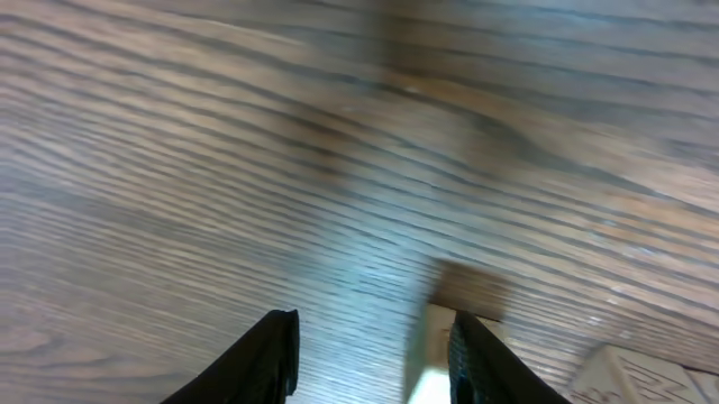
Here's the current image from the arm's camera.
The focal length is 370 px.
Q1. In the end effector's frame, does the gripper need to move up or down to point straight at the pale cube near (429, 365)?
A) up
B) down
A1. B)

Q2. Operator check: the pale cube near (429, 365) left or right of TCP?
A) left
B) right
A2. B)

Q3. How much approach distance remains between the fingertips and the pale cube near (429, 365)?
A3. 0.008 metres.

